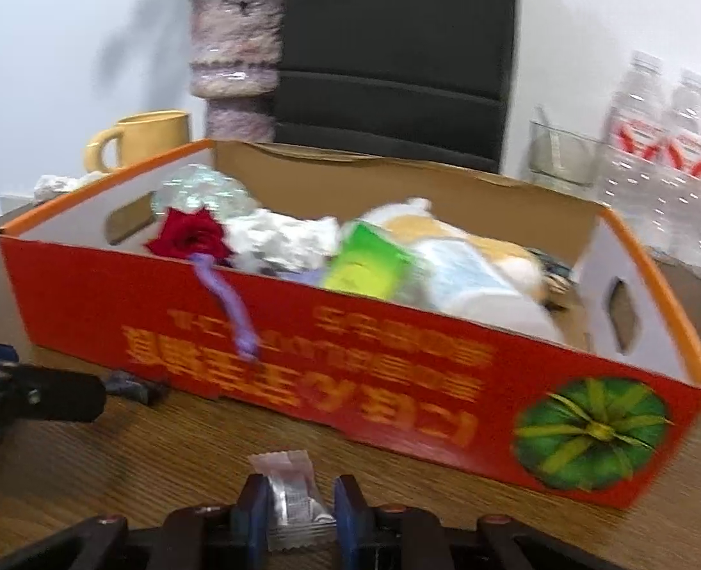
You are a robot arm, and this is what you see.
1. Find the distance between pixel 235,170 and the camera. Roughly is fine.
Approx. 40 centimetres
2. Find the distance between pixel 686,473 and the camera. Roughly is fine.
Approx. 19 centimetres
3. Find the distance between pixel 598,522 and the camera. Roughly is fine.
Approx. 16 centimetres
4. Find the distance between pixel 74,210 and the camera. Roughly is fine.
Approx. 25 centimetres
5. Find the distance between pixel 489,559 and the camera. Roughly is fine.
Approx. 7 centimetres
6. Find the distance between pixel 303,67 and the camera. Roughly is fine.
Approx. 50 centimetres
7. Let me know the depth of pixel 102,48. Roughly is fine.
Approx. 74 centimetres
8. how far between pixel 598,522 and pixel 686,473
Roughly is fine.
Approx. 8 centimetres
